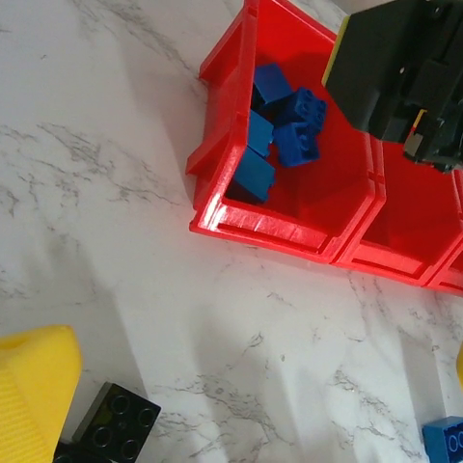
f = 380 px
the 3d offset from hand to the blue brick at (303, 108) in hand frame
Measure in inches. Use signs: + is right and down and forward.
(1.0, -0.3, 10.0)

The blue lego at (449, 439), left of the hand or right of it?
right

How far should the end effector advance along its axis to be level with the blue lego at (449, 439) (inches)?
5.3

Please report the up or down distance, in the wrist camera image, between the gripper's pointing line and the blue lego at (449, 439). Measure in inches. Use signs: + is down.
10.2

